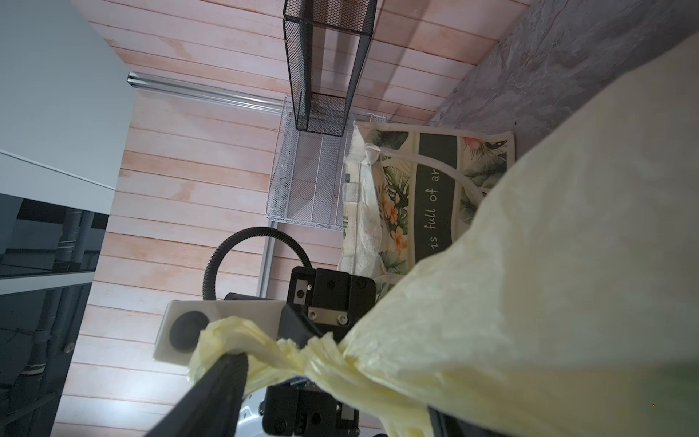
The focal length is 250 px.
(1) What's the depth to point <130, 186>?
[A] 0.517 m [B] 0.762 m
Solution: B
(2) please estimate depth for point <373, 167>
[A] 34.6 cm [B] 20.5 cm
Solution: A
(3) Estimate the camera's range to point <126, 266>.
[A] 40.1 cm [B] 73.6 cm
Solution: B
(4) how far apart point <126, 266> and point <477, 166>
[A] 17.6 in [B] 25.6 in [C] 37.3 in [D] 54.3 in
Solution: C
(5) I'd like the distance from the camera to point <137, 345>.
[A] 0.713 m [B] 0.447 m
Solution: A
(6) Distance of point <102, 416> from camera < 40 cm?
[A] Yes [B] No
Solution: B
